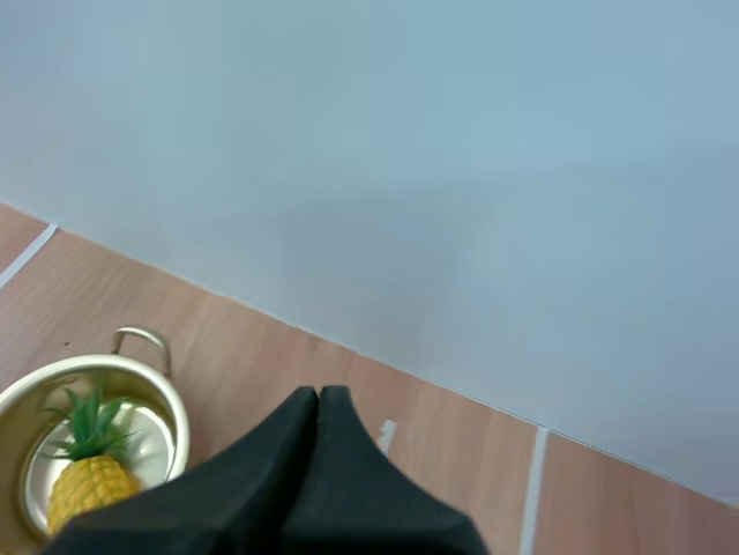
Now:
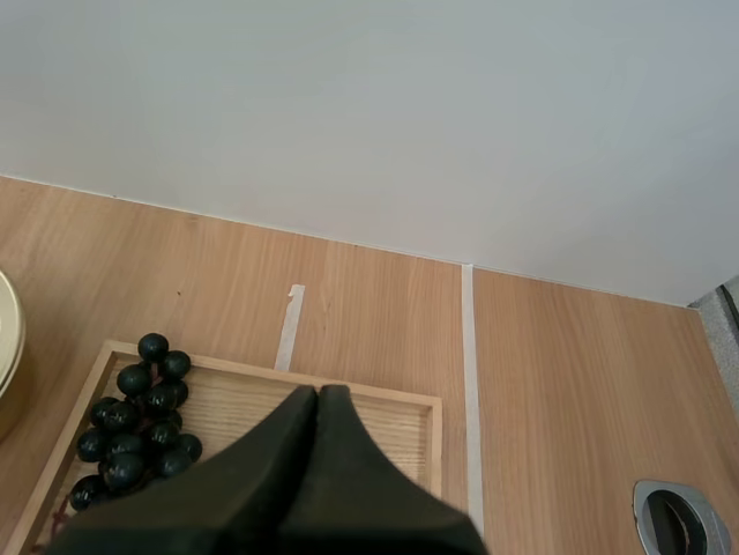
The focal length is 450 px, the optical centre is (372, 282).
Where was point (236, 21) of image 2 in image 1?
[392, 253]
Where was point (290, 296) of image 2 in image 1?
[382, 431]
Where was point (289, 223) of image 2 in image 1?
[393, 361]
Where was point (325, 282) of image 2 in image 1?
[413, 422]
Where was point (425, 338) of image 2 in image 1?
[492, 496]
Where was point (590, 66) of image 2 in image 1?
[689, 347]
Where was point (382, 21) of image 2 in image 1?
[511, 281]
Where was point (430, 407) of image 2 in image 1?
out of view
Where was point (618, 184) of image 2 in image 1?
[704, 419]
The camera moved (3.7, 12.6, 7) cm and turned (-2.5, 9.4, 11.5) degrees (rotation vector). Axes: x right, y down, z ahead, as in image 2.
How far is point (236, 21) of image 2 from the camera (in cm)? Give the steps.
Match in image 1: (392, 253)
Lens distortion: small
With the camera's turn undone = (392, 253) rotated by (2.5, -9.4, -11.5) degrees = (310, 237)
Disparity in y = 237 - 21 = 216 px
Pixels from centre = 237 - 282 = -45 px
Depth = (focal length * move down - pixels from centre * move ahead) / disparity = (450 * 12.6 - (-45) * 7) / 216 = (5670 - (-315)) / 216 = 5985 / 216 = 27.7 cm
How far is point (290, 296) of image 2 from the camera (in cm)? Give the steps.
Match in image 1: (382, 431)
Lens distortion: small
With the camera's turn undone = (382, 431) rotated by (2.5, -9.4, -11.5) degrees = (336, 413)
Disparity in y = 413 - 296 = 117 px
Pixels from centre = 413 - 282 = 131 px
Depth = (focal length * move down - pixels from centre * move ahead) / disparity = (450 * 12.6 - 131 * 7) / 117 = (5670 - 917) / 117 = 4753 / 117 = 40.6 cm
